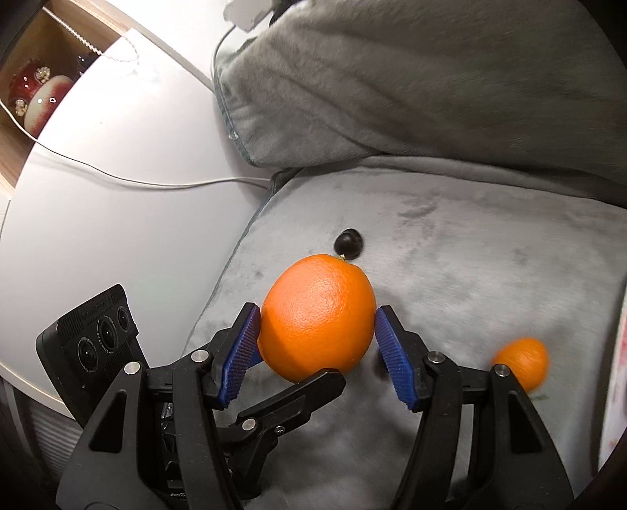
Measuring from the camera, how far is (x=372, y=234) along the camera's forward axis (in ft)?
0.711

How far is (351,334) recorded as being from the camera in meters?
0.107

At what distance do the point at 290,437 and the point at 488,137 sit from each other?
286 millimetres

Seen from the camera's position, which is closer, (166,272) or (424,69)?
(424,69)

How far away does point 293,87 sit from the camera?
0.213m

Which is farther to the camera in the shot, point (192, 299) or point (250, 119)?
point (192, 299)

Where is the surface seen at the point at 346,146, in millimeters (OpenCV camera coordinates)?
(36, -117, 258)

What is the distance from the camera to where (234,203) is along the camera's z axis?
0.361 meters

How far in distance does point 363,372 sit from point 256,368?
0.116 metres

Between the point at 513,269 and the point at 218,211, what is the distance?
368 millimetres

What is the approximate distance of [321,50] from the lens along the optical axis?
0.144 m

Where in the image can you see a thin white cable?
(156, 185)

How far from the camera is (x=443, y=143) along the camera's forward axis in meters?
0.177

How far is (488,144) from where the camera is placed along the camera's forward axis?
138 mm

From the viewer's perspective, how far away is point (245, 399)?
204 mm

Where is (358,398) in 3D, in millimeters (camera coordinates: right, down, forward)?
(32, 110, 149)

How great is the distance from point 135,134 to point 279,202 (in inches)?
9.49

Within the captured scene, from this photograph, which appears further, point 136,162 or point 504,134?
point 136,162
